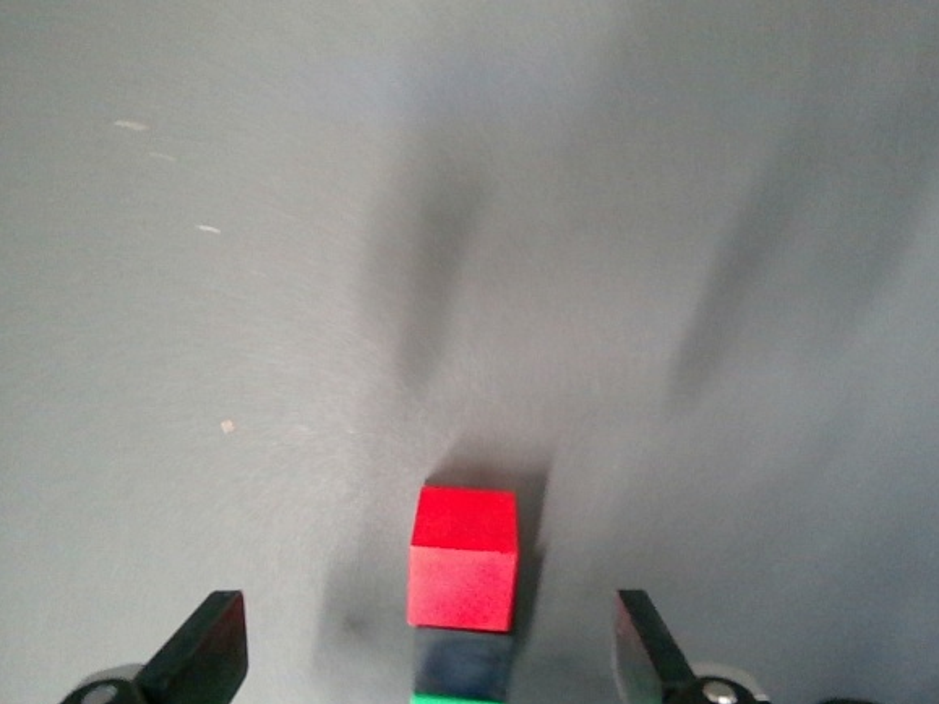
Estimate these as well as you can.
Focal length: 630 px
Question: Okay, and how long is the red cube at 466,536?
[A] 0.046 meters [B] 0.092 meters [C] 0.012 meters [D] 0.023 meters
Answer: A

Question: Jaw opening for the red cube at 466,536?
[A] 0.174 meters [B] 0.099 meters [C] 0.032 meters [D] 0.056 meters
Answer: C

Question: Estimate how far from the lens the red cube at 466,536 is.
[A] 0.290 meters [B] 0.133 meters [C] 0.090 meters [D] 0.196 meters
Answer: D

